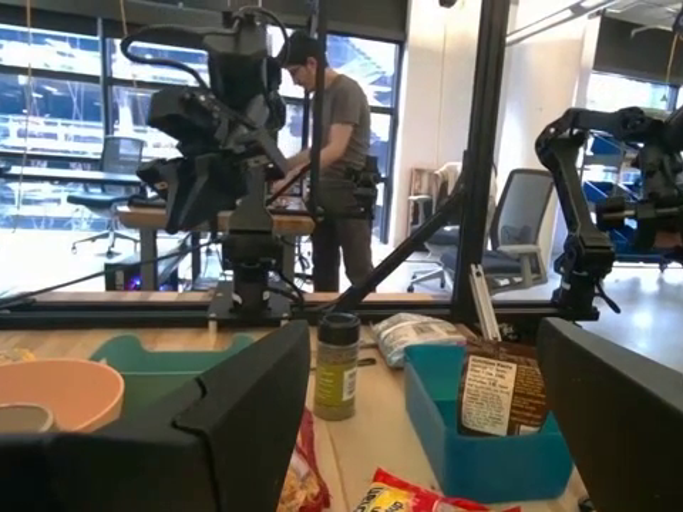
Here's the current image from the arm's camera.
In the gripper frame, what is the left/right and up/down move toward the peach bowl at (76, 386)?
Left by 28.6 centimeters, down by 18.4 centimeters
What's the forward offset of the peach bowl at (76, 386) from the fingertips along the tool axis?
24.1 centimeters
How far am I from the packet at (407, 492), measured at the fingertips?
27.9 centimeters
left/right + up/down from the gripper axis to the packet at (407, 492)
Right by 0.2 centimeters, down by 22.4 centimeters
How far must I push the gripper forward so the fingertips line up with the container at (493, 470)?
19.3 centimeters
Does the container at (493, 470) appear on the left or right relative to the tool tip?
Right
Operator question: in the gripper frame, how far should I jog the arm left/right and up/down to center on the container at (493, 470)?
Right by 7.2 centimeters, down by 22.8 centimeters
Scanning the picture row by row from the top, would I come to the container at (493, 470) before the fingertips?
No
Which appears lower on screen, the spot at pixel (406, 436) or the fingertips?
The spot at pixel (406, 436)
